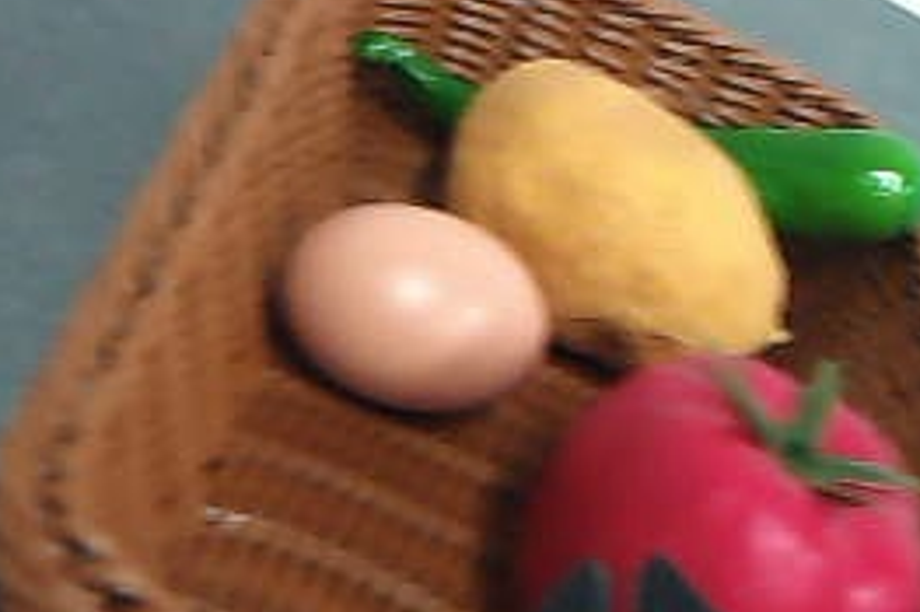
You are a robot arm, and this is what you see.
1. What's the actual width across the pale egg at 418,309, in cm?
It measures about 6.0 centimetres.
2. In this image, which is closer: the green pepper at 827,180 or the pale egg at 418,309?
The pale egg is nearer.
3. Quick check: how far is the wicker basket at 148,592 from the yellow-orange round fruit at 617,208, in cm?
Around 17.2 centimetres, point to point.
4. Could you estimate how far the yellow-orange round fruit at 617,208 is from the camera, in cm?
Roughly 36.8 centimetres from the viewpoint.
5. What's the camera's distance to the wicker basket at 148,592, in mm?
About 218 millimetres from the camera.
